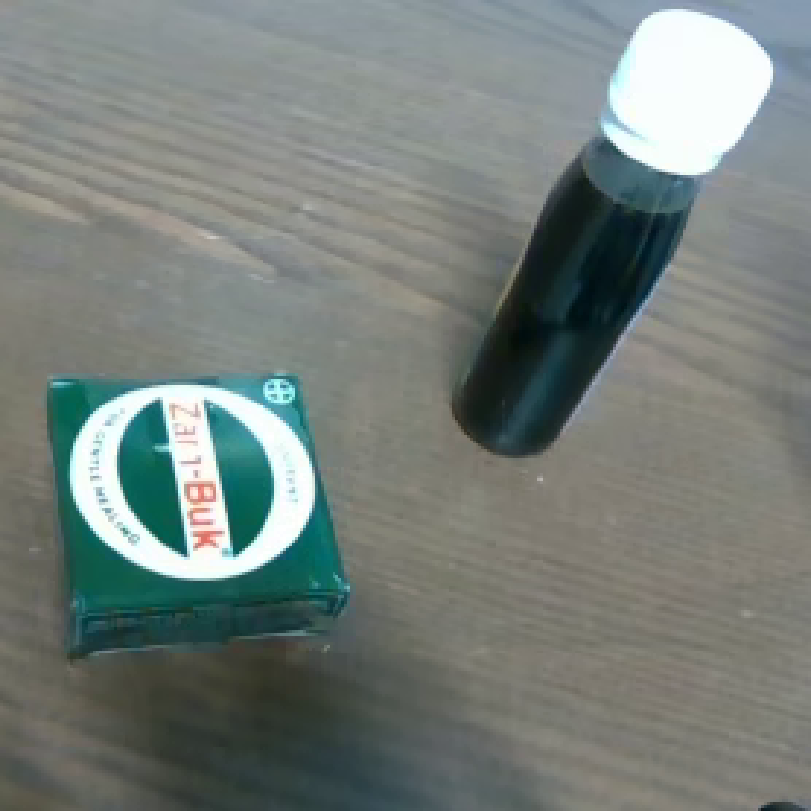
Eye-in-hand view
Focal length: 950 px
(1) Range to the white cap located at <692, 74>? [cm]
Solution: 19.3cm.
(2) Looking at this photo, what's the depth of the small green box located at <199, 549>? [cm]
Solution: 20.6cm.
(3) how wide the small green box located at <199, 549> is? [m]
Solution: 0.059m.
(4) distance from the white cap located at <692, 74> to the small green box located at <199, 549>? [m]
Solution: 0.142m.
